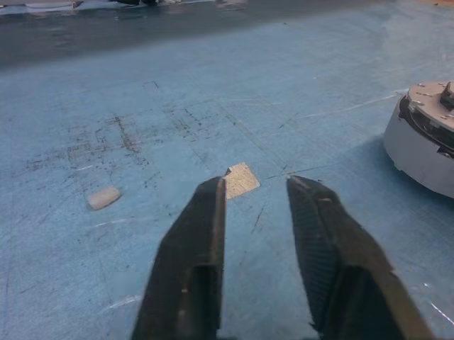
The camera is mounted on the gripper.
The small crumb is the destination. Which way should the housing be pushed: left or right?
Left

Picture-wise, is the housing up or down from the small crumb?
Up

